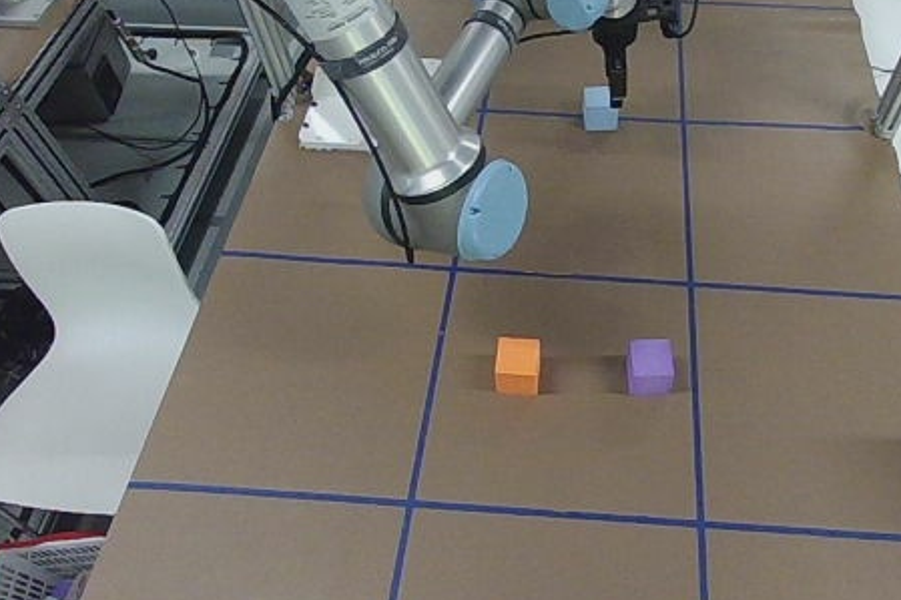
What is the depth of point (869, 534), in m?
0.997
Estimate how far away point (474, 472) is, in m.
1.044
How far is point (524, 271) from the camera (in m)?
1.248
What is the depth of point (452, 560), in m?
0.976
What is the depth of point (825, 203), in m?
1.340
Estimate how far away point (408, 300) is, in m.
1.213
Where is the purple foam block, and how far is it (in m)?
(651, 360), 1.082 m
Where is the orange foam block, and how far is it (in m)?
(518, 360), 1.077 m
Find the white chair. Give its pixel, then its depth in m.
(115, 285), 1.531 m
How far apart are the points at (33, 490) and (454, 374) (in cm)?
94.4
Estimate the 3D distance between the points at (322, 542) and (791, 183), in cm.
99.6
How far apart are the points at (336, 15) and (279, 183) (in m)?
0.747
